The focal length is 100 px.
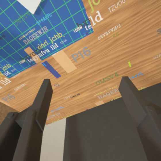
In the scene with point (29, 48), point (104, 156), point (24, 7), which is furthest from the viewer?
point (104, 156)

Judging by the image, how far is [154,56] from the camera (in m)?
0.24

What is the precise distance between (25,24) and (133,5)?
0.658 ft

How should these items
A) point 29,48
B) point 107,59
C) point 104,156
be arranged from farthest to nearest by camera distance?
point 104,156 → point 107,59 → point 29,48

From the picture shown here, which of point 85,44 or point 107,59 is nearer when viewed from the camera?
point 85,44

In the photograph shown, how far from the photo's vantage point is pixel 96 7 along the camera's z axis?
6.89 inches

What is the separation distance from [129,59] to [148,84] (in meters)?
0.12

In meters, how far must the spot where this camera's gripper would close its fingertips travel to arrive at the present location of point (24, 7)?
0.17

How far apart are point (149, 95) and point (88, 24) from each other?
424 millimetres

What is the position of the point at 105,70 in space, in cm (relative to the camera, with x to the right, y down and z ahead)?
(6.7, -2.7, 26.4)

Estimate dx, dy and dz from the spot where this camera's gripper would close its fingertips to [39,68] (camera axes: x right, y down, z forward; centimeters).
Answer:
(-11.3, -3.7, 13.1)

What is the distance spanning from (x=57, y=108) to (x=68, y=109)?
3.9 cm

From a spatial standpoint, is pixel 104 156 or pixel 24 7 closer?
pixel 24 7

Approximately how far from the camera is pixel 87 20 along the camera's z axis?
187mm

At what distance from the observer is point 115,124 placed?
1.452 ft

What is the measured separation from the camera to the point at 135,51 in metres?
0.23

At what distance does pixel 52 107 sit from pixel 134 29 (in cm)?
33.9

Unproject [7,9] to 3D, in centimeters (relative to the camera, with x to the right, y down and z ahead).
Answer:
(-12.7, -12.4, 17.2)

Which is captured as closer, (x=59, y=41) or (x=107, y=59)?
(x=59, y=41)

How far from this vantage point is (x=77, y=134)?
20.04 inches

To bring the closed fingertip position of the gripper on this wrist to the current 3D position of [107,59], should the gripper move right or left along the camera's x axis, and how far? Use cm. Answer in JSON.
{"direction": "right", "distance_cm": 5.9}

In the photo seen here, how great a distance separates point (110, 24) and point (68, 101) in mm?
260

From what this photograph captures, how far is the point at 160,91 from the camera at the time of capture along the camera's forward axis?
1.405 ft

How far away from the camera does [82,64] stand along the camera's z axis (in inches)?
9.83

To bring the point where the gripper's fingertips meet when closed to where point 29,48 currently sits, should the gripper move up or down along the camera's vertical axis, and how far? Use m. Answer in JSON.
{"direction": "up", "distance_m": 0.075}

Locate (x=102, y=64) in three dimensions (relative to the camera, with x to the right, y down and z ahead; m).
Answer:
(0.057, -0.041, 0.252)

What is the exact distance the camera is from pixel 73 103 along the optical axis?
353 mm
